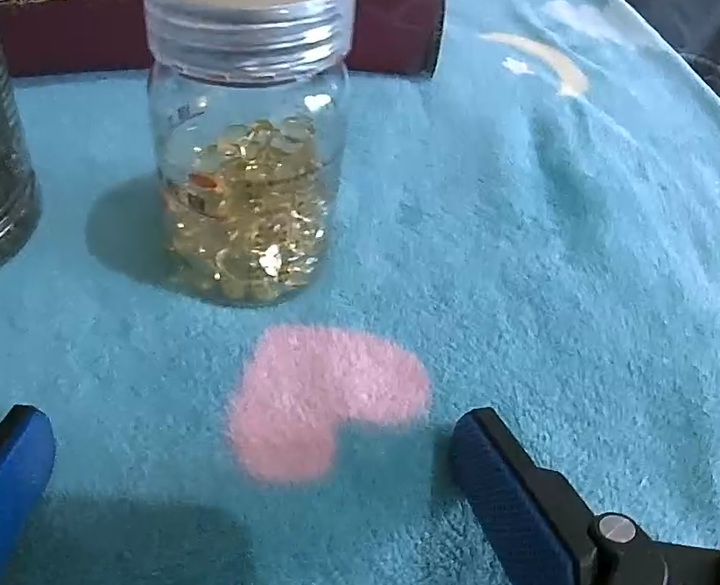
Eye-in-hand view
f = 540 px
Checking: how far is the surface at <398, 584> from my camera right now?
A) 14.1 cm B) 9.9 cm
B) 9.9 cm
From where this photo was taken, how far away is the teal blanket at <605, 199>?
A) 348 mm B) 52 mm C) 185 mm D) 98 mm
C) 185 mm
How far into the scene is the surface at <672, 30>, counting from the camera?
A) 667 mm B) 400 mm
A) 667 mm
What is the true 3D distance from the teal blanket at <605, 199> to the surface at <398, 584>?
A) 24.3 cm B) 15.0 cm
B) 15.0 cm
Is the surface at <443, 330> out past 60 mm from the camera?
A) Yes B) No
A) Yes
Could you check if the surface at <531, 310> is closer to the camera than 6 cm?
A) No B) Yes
A) No
